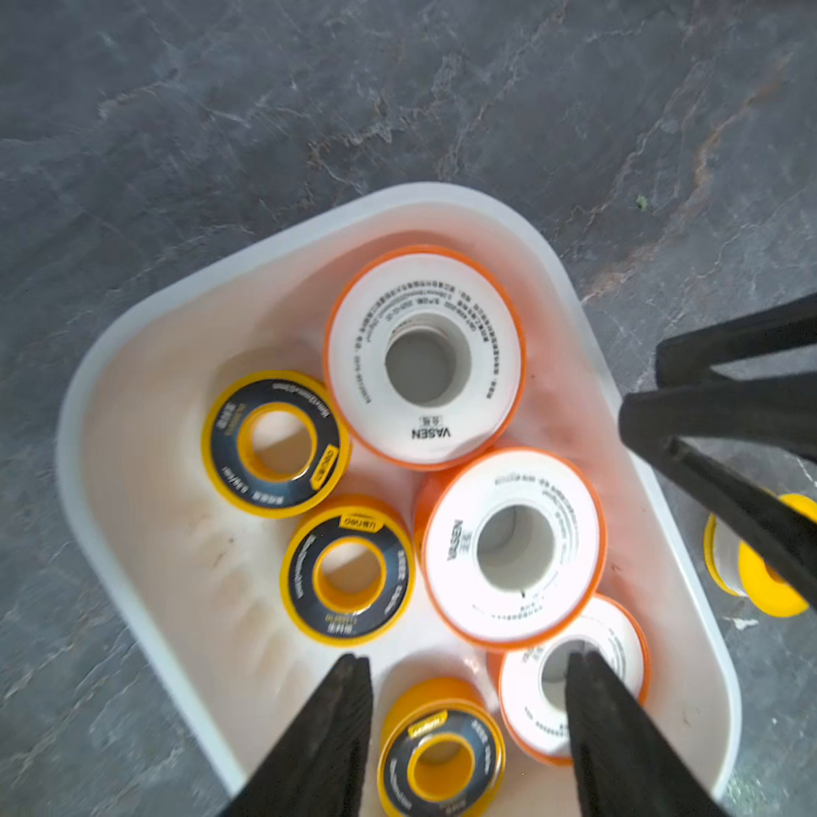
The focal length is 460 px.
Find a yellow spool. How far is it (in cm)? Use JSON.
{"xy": [442, 739], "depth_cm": 19.4}
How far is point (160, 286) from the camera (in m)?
0.186
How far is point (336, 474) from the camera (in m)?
0.181
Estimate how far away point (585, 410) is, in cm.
16.9
